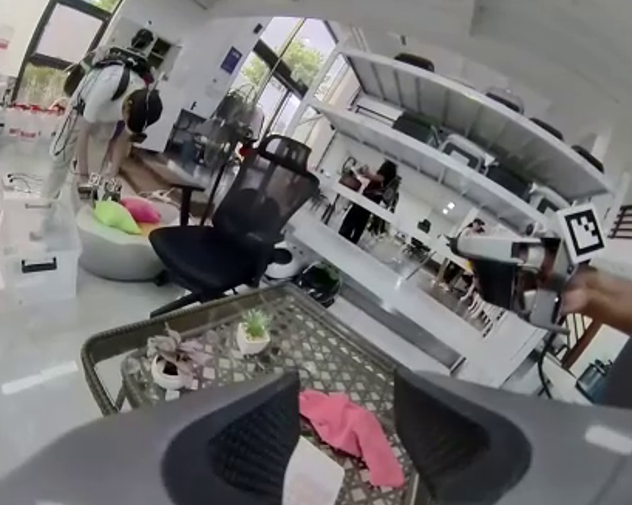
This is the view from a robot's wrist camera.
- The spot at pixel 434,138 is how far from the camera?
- I'd estimate 123.9 centimetres.
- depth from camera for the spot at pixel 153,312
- It's roughly 111.0 centimetres from the lens.
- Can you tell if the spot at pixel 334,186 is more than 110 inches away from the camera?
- nope
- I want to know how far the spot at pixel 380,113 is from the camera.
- Around 177.9 centimetres.
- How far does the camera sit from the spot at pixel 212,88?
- 343.7 centimetres from the camera.
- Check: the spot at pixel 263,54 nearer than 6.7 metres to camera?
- yep
